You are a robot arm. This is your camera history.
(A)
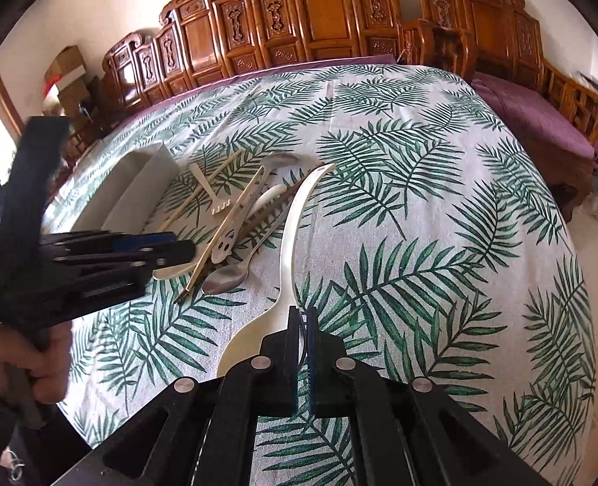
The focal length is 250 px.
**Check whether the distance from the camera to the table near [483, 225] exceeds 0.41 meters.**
No

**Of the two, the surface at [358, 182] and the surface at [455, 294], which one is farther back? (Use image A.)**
The surface at [358, 182]

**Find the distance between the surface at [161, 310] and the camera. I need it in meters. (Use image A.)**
About 0.197 meters

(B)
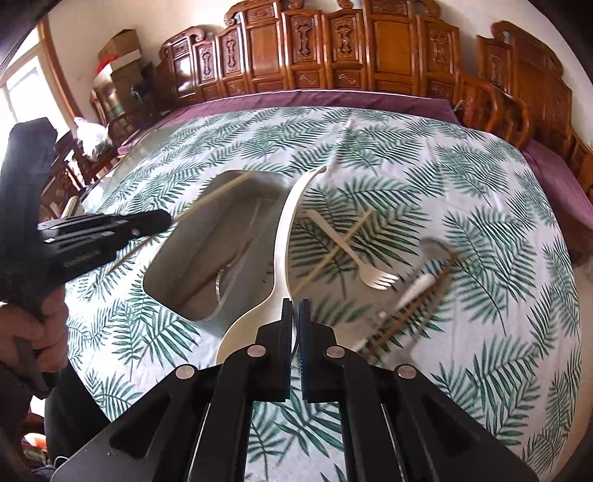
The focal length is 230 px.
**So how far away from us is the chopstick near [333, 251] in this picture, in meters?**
About 0.263 meters

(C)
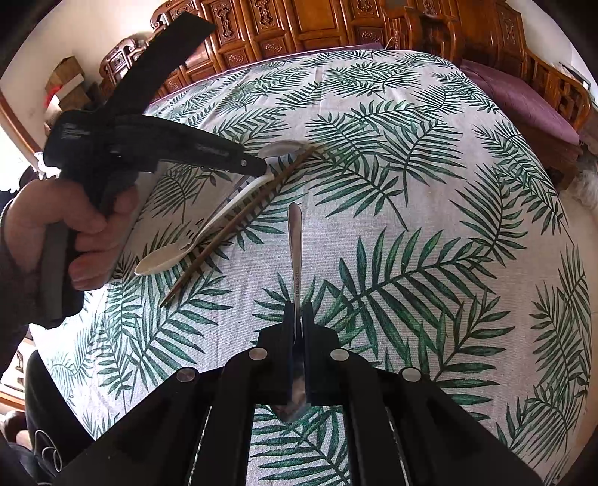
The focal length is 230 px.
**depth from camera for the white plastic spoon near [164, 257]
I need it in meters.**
About 0.179 meters

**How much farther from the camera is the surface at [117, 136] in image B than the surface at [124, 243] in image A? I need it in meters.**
0.995 meters

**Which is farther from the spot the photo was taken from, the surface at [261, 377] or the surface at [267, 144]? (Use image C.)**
The surface at [267, 144]

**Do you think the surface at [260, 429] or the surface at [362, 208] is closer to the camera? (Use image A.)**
The surface at [260, 429]

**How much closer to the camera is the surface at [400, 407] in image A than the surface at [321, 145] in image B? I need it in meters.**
0.349 meters

